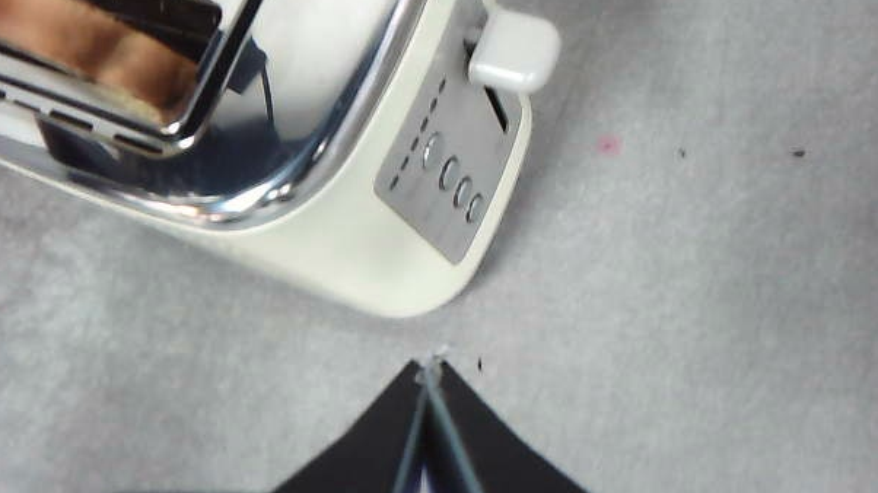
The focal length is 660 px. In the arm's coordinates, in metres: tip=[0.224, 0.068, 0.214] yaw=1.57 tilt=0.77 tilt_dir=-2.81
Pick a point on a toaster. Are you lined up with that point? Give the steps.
Toaster: pixel (289, 80)
Going straight down, the gripper lands at: (560, 438)
Offset right in the image ~ -0.053 m
Offset up in the image ~ 0.092 m
Image right, in the arm's axes = (cos(yaw), sin(yaw)) = (cos(1.57), sin(1.57)) = (0.001, 1.000)
Image up, in the arm's axes = (-sin(yaw), cos(yaw)) = (-1.000, 0.001)
Move = offset right * image right + offset up * image up = -0.053 * (0.001, 1.000) + 0.092 * (-1.000, 0.001) = (-0.092, -0.053) m
New position = tip + move = (0.224, 0.068) + (-0.092, -0.053) = (0.132, 0.015) m
Distance to move = sqrt((-0.092)**2 + (-0.053)**2) = 0.106 m
Lined up (within 0.02 m)? 0.106 >= 0.02, so no
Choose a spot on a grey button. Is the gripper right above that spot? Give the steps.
Grey button: pixel (477, 203)
Going straight down, the gripper lands at: (560, 438)
Offset right in the image ~ -0.023 m
Offset up in the image ~ 0.098 m
Image right, in the arm's axes = (cos(yaw), sin(yaw)) = (cos(1.57), sin(1.57)) = (0.001, 1.000)
Image up, in the arm's axes = (-sin(yaw), cos(yaw)) = (-1.000, 0.001)
Move = offset right * image right + offset up * image up = -0.023 * (0.001, 1.000) + 0.098 * (-1.000, 0.001) = (-0.098, -0.023) m
New position = tip + move = (0.224, 0.068) + (-0.098, -0.023) = (0.126, 0.045) m
Distance to move = sqrt((-0.098)**2 + (-0.023)**2) = 0.101 m
Lined up (within 0.02 m)? 0.101 >= 0.02, so no
